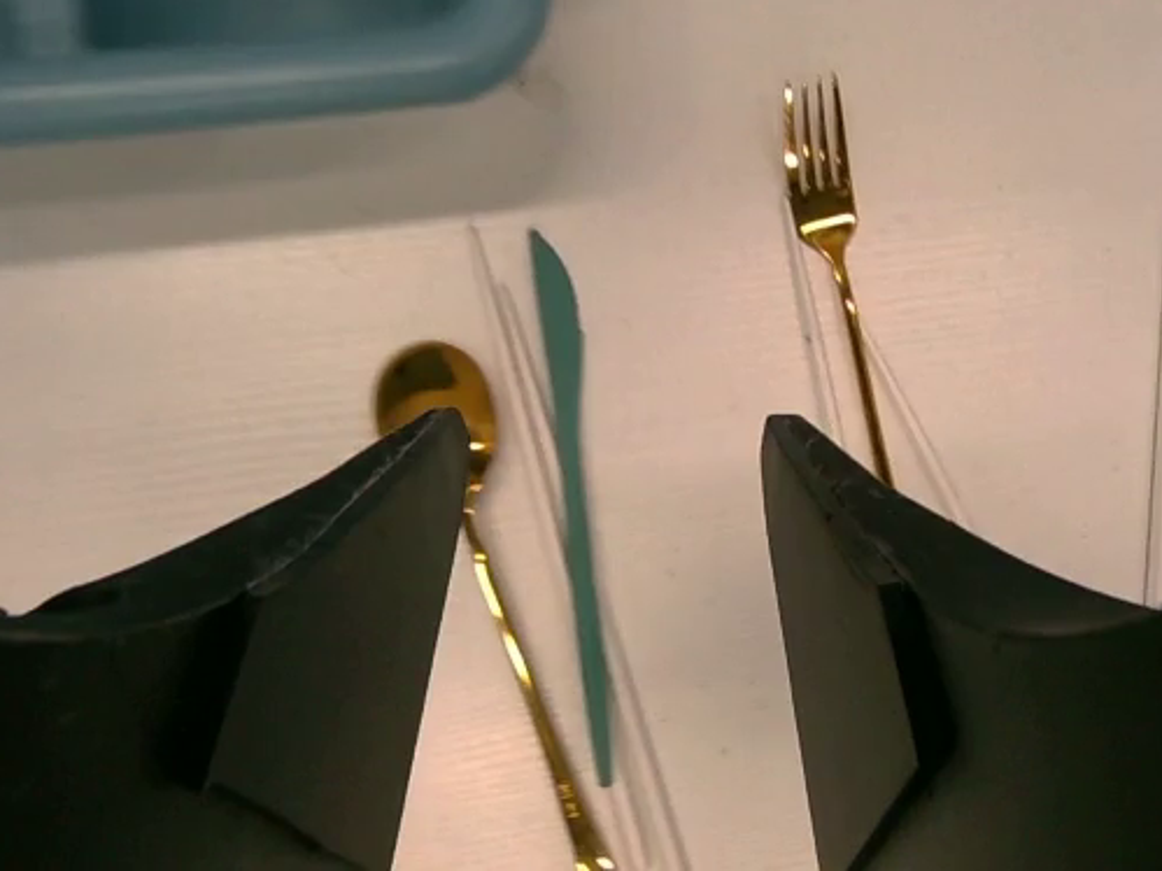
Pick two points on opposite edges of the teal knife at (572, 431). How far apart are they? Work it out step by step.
True size ≈ 18.3 cm
Endpoints: (551, 246), (612, 768)
Apparent size = √((612 - 551)² + (768 - 246)²) = 526 px
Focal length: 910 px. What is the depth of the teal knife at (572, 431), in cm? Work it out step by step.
Distance from the camera = focal length × true size / apparent size = 910 × 18.3 / 526 = 31.7 cm
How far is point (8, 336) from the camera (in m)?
0.294
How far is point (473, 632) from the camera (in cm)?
31.1
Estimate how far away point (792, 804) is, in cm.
32.5
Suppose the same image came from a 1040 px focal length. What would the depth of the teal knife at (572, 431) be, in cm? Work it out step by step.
Distance from the camera = focal length × true size / apparent size = 1040 × 18.3 / 526 = 36.2 cm
